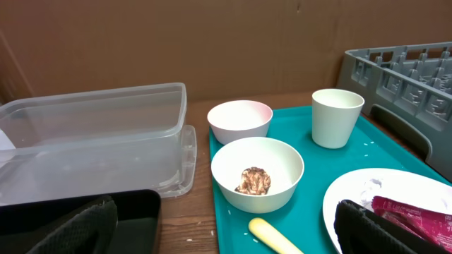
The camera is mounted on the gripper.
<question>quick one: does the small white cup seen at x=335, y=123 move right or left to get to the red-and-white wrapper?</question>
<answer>right</answer>
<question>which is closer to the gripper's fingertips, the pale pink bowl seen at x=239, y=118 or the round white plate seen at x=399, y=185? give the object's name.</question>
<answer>the round white plate</answer>
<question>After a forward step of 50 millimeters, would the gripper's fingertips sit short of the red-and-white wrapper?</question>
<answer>yep</answer>
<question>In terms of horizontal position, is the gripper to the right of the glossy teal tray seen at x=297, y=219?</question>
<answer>nope</answer>
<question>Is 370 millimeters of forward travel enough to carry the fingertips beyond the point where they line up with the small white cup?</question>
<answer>yep</answer>
